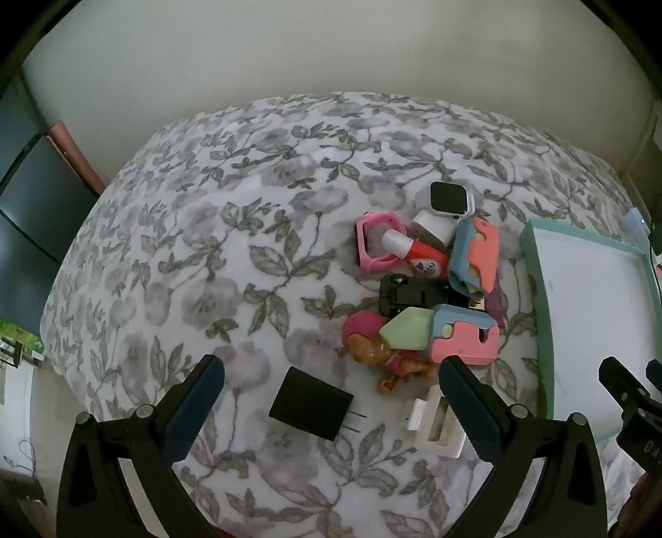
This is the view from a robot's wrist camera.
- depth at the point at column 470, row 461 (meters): 0.142
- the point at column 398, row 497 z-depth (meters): 0.139
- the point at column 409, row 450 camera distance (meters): 0.157
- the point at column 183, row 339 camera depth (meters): 0.224
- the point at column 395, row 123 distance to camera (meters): 0.331
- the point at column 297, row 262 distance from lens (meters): 0.243
